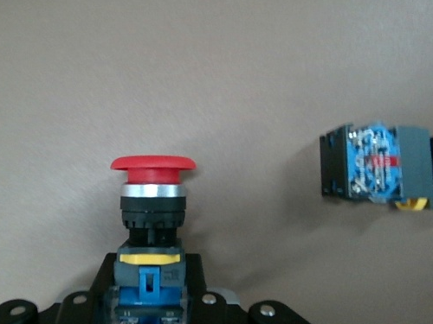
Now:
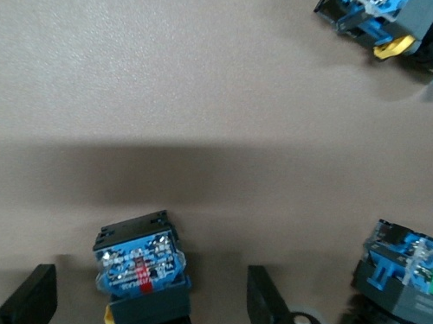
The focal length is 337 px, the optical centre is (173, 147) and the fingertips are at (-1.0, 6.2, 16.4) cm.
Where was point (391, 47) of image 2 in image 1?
[412, 207]
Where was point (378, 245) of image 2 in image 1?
out of view
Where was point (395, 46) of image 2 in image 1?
[414, 204]
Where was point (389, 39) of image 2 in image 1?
[404, 201]
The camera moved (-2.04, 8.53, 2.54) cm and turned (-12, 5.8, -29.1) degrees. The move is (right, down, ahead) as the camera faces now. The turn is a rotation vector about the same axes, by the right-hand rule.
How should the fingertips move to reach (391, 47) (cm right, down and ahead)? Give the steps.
Match in image 1: (412, 207)
Lens distortion: small
Without the rotation = (412, 207) rotated by (12, -5.8, 29.1) degrees = (320, 227)
Parallax in y = 227 - 47 = 180 px
Pixels from centre = 227 - 147 = 80 px
Depth = (focal length * move down - pixels from centre * move ahead) / parallax = (337 * 8.53 - 80 * 2.54) / 180 = (2874.61 - 203.2) / 180 = 2671.41 / 180 = 14.8 cm
Right of the camera = (x - centre x) * depth / focal length = (391 - 173) * 14.8 / 337 = 9.6 cm
Down from the camera = (y - centre y) * depth / focal length = (47 - 147) * 14.8 / 337 = -4.4 cm
Offset = (right, down, depth) - fingertips = (9.6, -4.4, 14.8) - (-1.0, 6.2, 16.4) = (10.6, -10.6, -1.6) cm
Between the fingers? no
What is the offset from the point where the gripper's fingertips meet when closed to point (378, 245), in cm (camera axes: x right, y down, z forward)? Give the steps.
Match in image 1: out of view, so can't triangulate
Depth by eye ~ 16.8 cm
Right of the camera = (x - centre x) * depth / focal length = (378 - 173) * 16.8 / 337 = 10.2 cm
Down from the camera = (y - centre y) * depth / focal length = (245 - 147) * 16.8 / 337 = 4.9 cm
Offset = (right, down, depth) - fingertips = (10.2, 4.9, 16.8) - (-1.0, 6.2, 16.4) = (11.2, -1.3, 0.4) cm
Between the fingers? no
